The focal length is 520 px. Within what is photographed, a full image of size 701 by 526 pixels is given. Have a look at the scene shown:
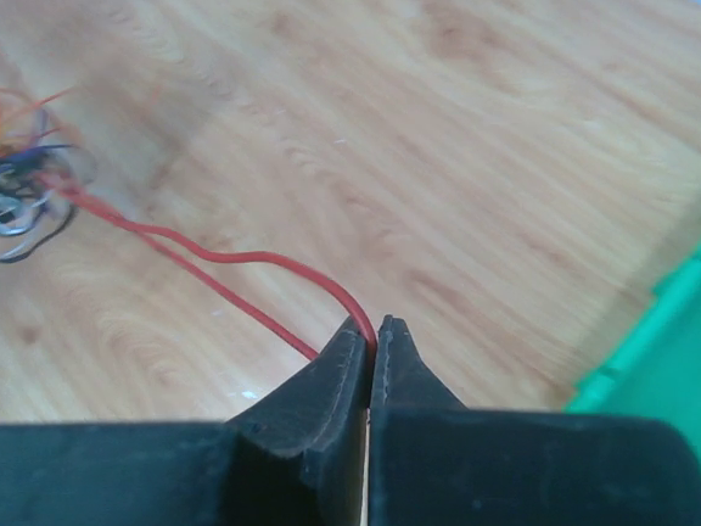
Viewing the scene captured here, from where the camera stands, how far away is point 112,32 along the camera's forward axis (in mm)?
534

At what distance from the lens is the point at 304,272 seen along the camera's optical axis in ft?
1.363

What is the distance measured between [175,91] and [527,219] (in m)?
0.338

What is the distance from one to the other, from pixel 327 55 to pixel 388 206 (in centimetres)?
16.2

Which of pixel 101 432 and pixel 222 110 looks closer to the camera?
pixel 101 432

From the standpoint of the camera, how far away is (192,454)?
32mm

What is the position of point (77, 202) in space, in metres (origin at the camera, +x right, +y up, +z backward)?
(-0.240, 0.053, -0.478)

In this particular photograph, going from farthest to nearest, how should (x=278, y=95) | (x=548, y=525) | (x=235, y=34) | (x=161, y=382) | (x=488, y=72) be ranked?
1. (x=235, y=34)
2. (x=278, y=95)
3. (x=488, y=72)
4. (x=161, y=382)
5. (x=548, y=525)

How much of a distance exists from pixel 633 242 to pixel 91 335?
1.411 feet

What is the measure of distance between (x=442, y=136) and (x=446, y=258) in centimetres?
10.7

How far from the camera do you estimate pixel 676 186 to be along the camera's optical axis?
1.249ft

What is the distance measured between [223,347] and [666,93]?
0.409m

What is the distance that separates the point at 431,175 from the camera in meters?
0.422

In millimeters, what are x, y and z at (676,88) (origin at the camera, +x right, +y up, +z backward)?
(266, 143, -405)

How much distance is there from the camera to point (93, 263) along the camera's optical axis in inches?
17.95

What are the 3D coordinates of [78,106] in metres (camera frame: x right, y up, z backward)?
(-0.256, 0.148, -0.512)

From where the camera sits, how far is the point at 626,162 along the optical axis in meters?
0.394

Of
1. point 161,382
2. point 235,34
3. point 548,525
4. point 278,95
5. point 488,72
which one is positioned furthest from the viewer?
point 235,34

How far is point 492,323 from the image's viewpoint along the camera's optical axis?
14.84 inches

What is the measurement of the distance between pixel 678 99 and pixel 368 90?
256mm

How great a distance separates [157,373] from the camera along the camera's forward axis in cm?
41.5

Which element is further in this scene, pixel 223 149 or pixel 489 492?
pixel 223 149

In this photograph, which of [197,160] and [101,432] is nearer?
[101,432]
